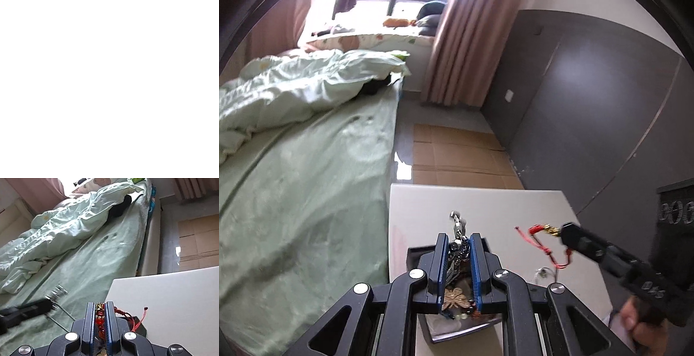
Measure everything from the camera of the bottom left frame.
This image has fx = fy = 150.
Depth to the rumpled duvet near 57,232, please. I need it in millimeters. Approximately 775 mm.
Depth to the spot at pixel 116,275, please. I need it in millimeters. Approximately 451 mm.
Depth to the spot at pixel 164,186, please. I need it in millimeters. Approximately 1423 mm.
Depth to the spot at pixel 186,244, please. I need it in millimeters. Approximately 994 mm.
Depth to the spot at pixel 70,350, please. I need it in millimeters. Approximately 69 mm.
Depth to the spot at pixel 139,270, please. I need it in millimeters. Approximately 636 mm.
